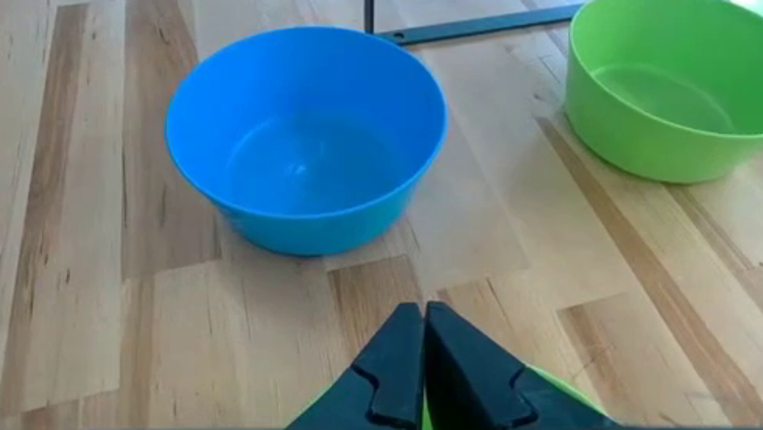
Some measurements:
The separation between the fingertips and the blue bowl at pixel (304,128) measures 18.7 centimetres.
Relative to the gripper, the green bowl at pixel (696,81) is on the right.
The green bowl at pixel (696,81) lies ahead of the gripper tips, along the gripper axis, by 21.5 centimetres.
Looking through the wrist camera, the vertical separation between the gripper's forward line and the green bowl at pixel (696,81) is 3.8 centimetres up.
